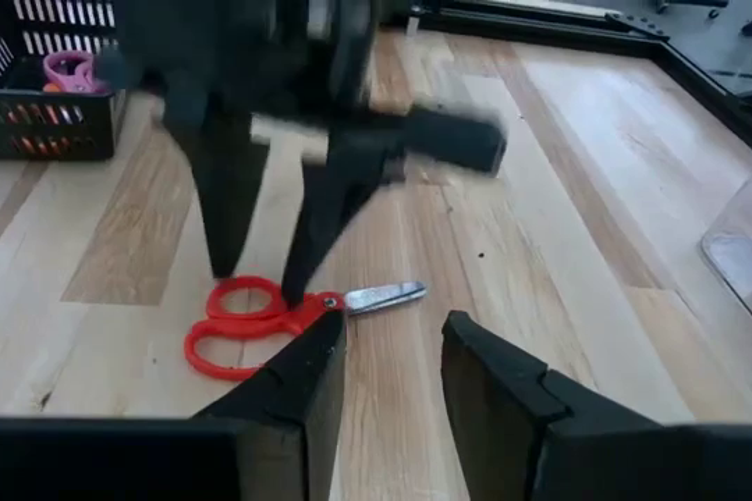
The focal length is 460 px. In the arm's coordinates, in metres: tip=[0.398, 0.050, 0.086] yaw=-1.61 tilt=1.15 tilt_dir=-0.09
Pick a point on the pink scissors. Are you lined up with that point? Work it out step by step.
Pink scissors: at (80, 75)
Where the gripper would land if lowered straight down: (343, 477)
Offset right in the picture ≈ -0.198 m
Offset up in the picture ≈ 0.256 m
Picture right, in the arm's axes = (cos(yaw), sin(yaw)) = (cos(-1.61), sin(-1.61)) = (-0.039, -0.999)
Picture up, in the arm's axes = (-sin(yaw), cos(yaw)) = (0.999, -0.039)
Move = offset right × picture right + offset up × picture up = -0.198 × (-0.039, -0.999) + 0.256 × (0.999, -0.039) = (0.263, 0.188) m
Goal = tip + move = (0.398, 0.050) + (0.263, 0.188) = (0.661, 0.238) m
Distance to move = √(0.263² + 0.188²) = 0.323 m
Lined up (within 0.02 m)? 0.323 ≥ 0.02, so no
